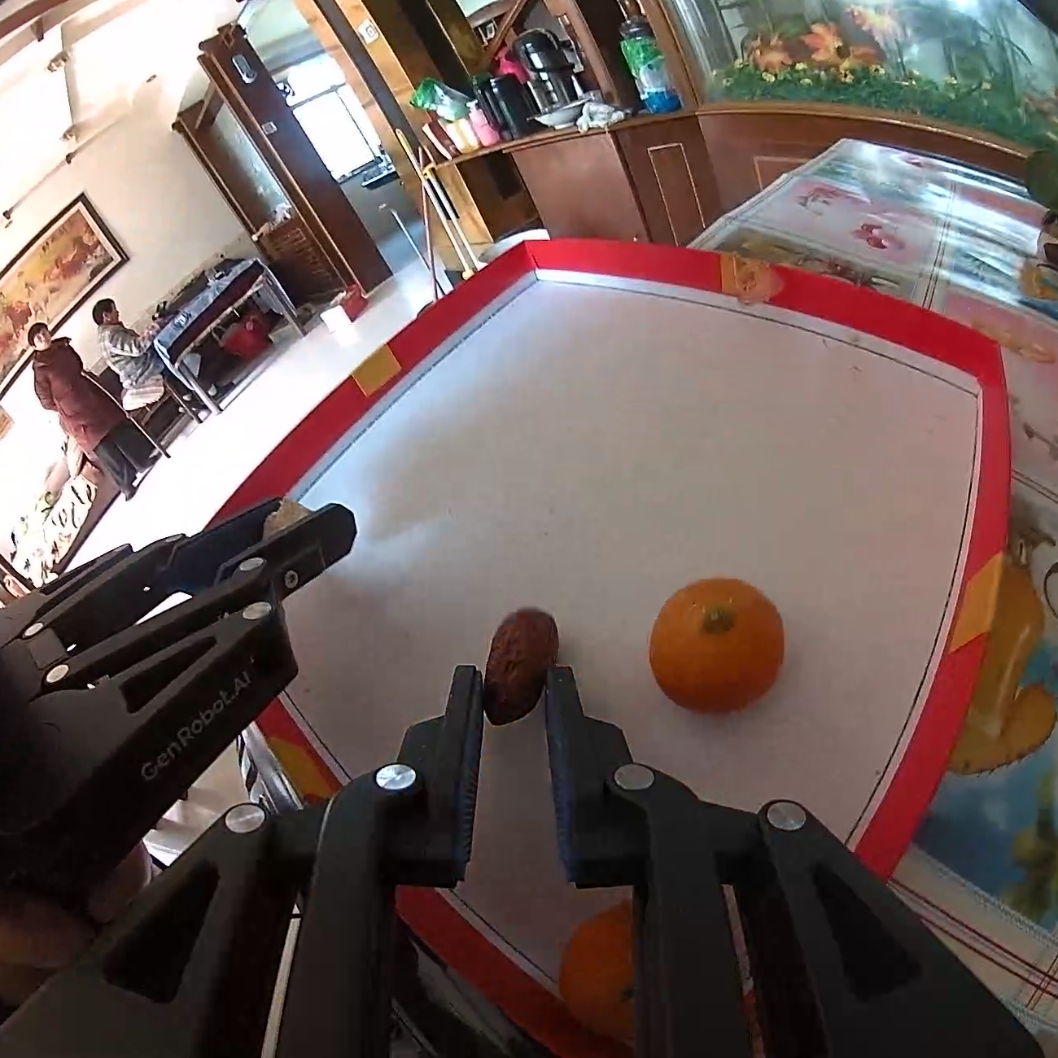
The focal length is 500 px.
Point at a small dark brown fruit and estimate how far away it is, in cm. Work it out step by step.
Position in the image: (523, 648)
Edge pixels: (506, 723), (533, 609)
Size in the image = √((533 - 506)² + (723 - 609)²) = 117 px
Real size ≈ 3.0 cm
Depth = focal length · real size / size in the image = 500 · 3.0 / 117 = 12.8 cm
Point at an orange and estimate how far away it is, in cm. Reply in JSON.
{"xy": [718, 633], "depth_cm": 9.9}
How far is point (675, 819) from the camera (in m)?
0.07
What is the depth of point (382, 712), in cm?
14.7
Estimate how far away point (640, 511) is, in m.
0.16
